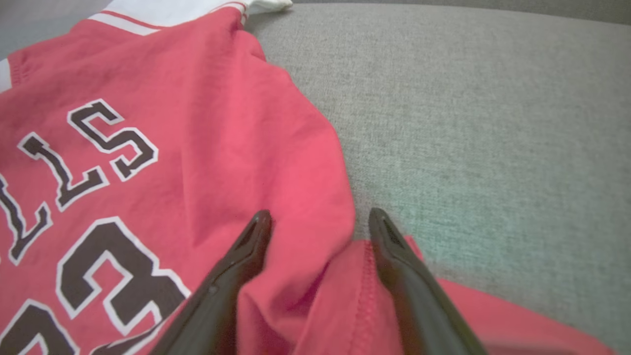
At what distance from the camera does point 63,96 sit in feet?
0.458

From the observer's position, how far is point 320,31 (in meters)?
0.160

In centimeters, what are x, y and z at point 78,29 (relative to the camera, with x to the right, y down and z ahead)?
(-17.3, -12.2, 16.6)

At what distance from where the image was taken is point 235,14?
0.155m

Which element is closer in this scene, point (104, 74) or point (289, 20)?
point (104, 74)

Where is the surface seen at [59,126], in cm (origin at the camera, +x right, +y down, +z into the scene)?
(-14.9, -4.1, 13.5)

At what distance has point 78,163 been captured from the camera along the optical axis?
127mm

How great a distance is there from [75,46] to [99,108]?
2.57 inches

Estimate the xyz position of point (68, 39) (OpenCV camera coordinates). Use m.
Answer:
(-0.176, -0.112, 0.161)

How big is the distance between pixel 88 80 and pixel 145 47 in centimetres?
4.0

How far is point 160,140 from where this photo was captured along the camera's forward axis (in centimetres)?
12.7

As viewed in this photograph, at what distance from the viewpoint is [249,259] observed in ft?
0.260

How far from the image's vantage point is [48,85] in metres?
0.138

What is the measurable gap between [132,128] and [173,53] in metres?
0.054

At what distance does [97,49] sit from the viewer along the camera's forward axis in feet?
0.518

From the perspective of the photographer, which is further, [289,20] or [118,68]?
[289,20]

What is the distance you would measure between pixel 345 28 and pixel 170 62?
11.3 centimetres

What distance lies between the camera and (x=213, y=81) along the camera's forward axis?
0.133m

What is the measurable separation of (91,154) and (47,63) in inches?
3.54

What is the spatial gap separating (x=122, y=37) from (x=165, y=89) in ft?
0.231
